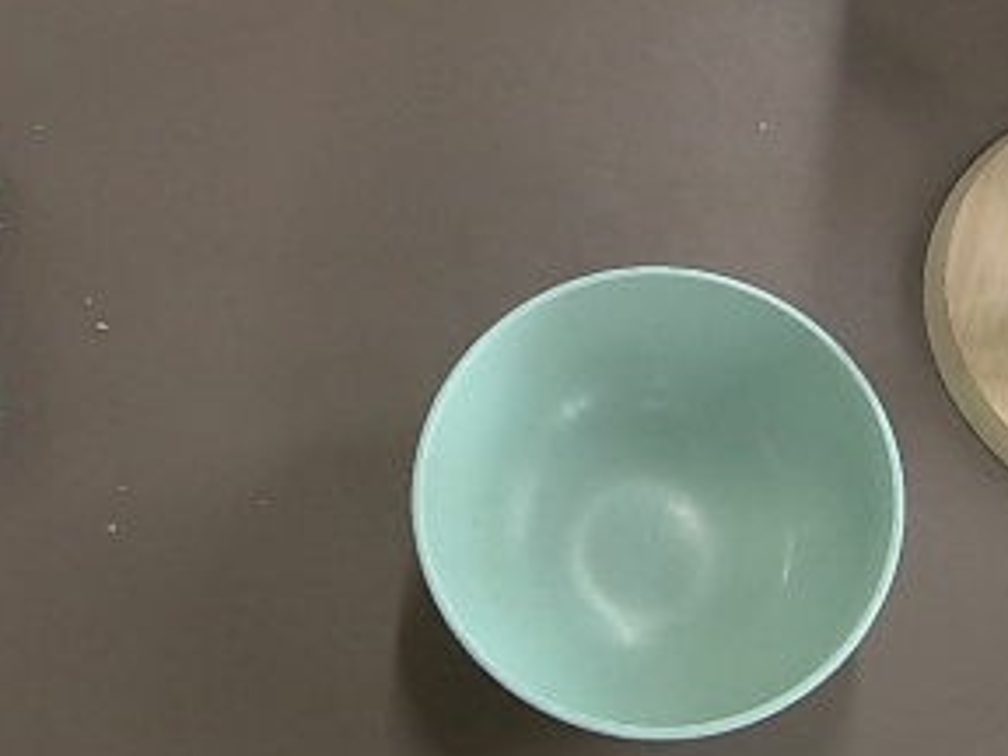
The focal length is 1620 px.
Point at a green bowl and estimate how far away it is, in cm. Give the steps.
Pixel: (656, 488)
Edges: (414, 502), (901, 502)
Span in pixels = 901 - 414 = 487 px
Actual span ≈ 13.2 cm
Distance from the camera = focal length × actual span / span in pixels = 1620 × 13.2 / 487 = 43.9 cm
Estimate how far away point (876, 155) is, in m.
0.546
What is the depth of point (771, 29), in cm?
56.4
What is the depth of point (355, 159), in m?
0.544
